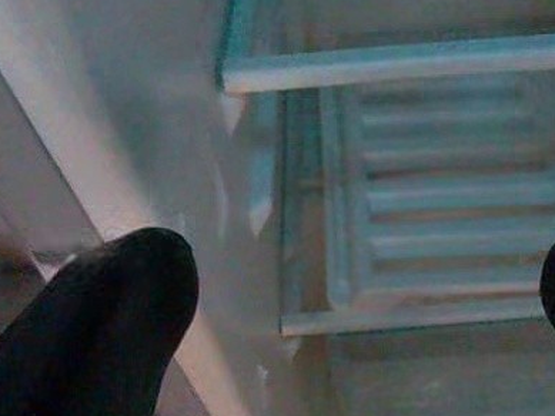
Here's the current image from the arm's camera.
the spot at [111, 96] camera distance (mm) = 122
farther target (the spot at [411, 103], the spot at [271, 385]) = spot at [411, 103]
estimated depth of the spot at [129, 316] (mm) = 79
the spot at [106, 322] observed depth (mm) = 74
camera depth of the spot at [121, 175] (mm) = 127
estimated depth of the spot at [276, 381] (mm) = 284
